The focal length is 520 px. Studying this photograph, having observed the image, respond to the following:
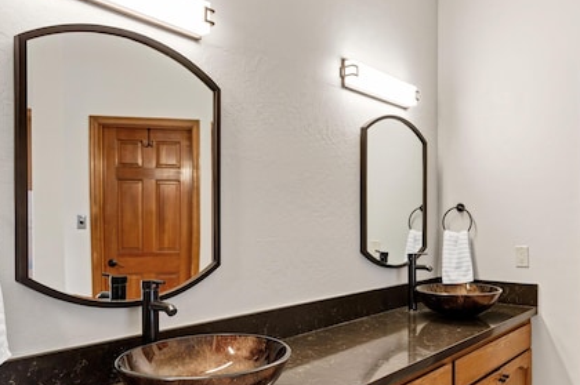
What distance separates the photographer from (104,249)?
1577 millimetres

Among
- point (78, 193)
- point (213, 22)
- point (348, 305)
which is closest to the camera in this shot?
point (78, 193)

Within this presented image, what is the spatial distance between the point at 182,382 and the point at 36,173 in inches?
27.7

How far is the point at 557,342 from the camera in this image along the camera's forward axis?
8.43 ft

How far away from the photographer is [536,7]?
9.07ft

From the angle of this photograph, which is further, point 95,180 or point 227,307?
point 227,307

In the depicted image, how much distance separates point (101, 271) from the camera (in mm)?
1565

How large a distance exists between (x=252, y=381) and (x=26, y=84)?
0.95m

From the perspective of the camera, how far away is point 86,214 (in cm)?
155

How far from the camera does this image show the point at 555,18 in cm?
269

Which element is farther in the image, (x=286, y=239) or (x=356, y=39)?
(x=356, y=39)

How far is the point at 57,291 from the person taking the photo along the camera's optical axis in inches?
57.1

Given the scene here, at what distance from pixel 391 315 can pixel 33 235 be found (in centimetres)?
164

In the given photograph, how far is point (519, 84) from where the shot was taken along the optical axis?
2.79m

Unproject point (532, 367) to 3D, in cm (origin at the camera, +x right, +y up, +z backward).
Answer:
(131, -95, -263)

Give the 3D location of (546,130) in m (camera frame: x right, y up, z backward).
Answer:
(1.36, 0.33, -2.67)

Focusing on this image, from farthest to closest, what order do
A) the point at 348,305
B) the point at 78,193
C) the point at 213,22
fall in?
the point at 348,305 → the point at 213,22 → the point at 78,193

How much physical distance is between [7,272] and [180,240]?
506 mm

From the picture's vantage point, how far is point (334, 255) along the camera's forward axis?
232 cm

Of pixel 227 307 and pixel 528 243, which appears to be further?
pixel 528 243

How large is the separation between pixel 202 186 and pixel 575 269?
6.39ft

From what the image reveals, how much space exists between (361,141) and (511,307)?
1.22 metres

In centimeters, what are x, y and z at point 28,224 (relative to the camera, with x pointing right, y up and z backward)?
(-67, -9, -141)
